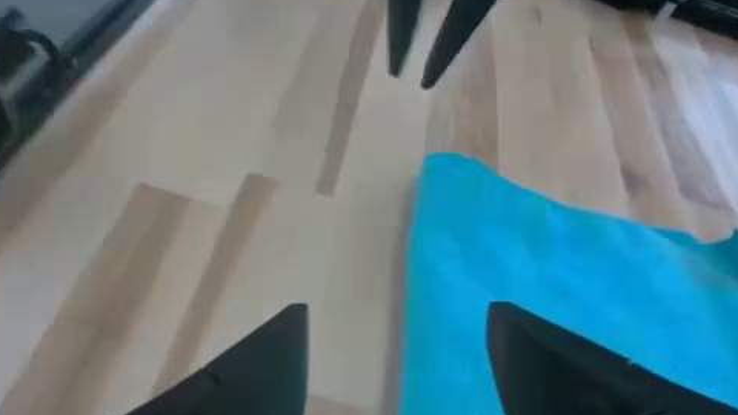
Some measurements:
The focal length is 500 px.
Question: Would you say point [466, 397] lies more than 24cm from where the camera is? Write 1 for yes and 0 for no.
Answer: 0

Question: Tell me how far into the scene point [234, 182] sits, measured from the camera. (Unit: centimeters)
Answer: 24.0

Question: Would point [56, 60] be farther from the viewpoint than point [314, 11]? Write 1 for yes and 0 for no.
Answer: 0

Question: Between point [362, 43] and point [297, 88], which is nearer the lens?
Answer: point [297, 88]

